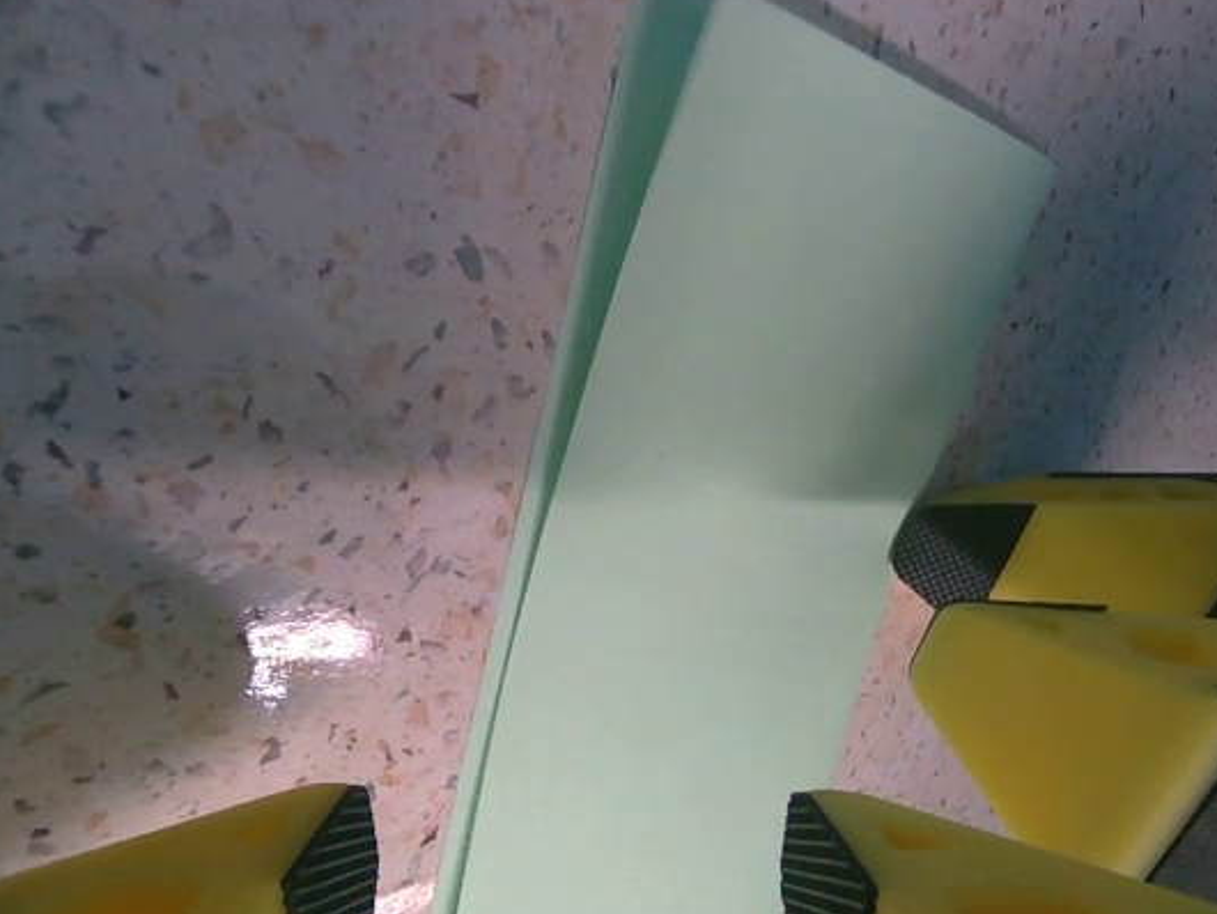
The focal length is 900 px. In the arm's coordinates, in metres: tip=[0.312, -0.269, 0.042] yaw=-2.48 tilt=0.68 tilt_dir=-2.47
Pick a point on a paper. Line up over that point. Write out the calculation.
Paper: pixel (834, 223)
Where the gripper would land: (427, 680)
Offset right in the image ~ 0.072 m
Offset up in the image ~ 0.050 m
Image right, in the arm's axes = (cos(yaw), sin(yaw)) = (cos(-2.48), sin(-2.48)) = (-0.789, -0.614)
Image up, in the arm's axes = (-sin(yaw), cos(yaw)) = (0.614, -0.789)
Move = offset right * image right + offset up * image up = 0.072 * (-0.789, -0.614) + 0.050 * (0.614, -0.789) = (-0.026, -0.084) m
Goal = tip + move = (0.312, -0.269) + (-0.026, -0.084) = (0.286, -0.353) m
Distance to move = sqrt((-0.026)**2 + (-0.084)**2) = 0.088 m
Lined up to begin with (within 0.02 m)? 0.088 >= 0.02, so no
